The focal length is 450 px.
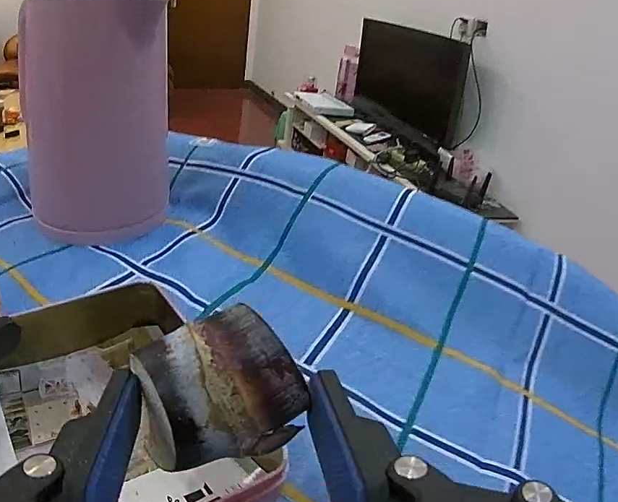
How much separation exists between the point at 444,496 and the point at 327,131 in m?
2.16

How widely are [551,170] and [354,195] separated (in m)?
1.28

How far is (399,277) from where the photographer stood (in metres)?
0.35

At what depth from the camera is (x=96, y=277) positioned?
313mm

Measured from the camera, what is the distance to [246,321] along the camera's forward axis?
112mm

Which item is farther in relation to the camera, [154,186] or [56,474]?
[154,186]

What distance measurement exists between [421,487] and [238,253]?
1.044 ft

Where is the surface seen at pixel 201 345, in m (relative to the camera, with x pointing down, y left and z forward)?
(0.024, 0.026, 0.106)

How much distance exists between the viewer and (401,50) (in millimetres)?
1835

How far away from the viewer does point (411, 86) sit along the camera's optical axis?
6.006ft

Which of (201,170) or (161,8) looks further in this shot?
(201,170)

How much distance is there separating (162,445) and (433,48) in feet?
6.15

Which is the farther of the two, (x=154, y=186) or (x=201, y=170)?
(x=201, y=170)

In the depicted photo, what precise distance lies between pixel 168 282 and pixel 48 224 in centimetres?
13.7

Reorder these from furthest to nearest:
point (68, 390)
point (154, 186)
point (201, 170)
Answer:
1. point (201, 170)
2. point (154, 186)
3. point (68, 390)

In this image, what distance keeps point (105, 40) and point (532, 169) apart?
59.85 inches

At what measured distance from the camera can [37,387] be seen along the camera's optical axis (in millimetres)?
216

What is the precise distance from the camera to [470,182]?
60.57 inches

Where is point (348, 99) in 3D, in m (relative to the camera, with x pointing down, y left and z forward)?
(-0.839, -0.244, 2.376)

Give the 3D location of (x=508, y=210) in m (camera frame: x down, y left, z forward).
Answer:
(-0.154, -0.765, 1.565)

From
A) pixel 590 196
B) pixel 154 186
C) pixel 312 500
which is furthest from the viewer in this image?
pixel 590 196

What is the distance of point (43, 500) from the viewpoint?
59 mm

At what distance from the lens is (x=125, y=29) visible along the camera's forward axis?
0.28 meters
